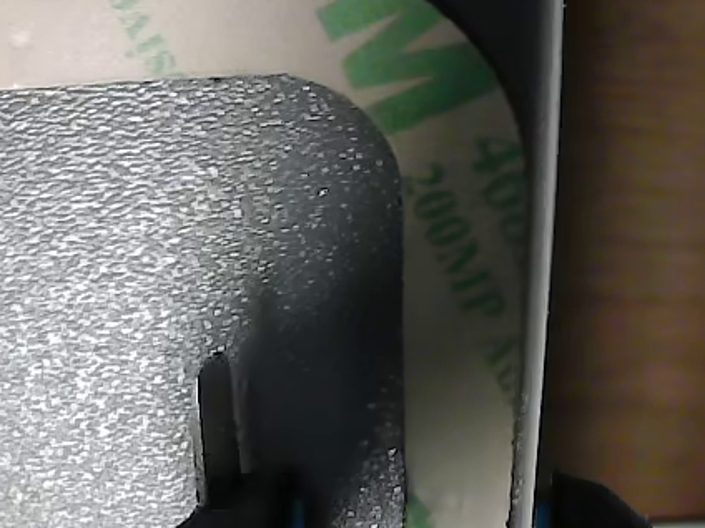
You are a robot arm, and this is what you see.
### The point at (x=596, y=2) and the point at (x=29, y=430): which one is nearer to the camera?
the point at (x=29, y=430)

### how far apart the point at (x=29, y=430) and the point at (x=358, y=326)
roughly 1.6 in

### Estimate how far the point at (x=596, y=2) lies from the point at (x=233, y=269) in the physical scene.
roughly 11.5 in

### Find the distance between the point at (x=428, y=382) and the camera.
roughly 4.4 in

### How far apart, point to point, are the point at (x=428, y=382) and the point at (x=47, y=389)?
roughly 1.6 in

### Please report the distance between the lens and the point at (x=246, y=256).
roughly 4.4 in

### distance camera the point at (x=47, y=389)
roughly 4.7 in

